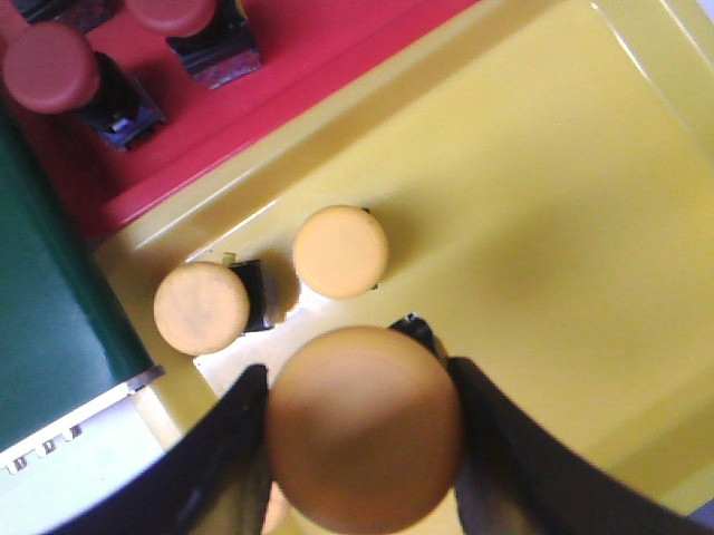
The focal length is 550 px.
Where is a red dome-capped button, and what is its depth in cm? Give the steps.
Position in the image: (50, 69)
Edge pixels: (35, 24), (64, 111)
Size in pixels = sqrt((64 - 35)^2 + (111 - 24)^2) = 92 px
Physical size: about 3.7 cm
Depth = focal length * physical size / size in pixels = 550 * 3.7 / 92 = 22.1 cm
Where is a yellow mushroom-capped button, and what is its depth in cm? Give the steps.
Position in the image: (202, 305)
Edge pixels: (154, 308), (249, 308)
Size in pixels = 249 - 154 = 95 px
Physical size: about 3.8 cm
Depth = focal length * physical size / size in pixels = 550 * 3.8 / 95 = 22.0 cm
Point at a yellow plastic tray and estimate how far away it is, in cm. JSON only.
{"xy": [529, 151], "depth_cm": 28.8}
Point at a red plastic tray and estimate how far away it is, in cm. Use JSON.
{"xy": [318, 44], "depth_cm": 29.4}
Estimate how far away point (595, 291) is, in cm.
28.5
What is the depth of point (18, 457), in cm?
23.2
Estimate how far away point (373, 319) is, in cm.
29.1
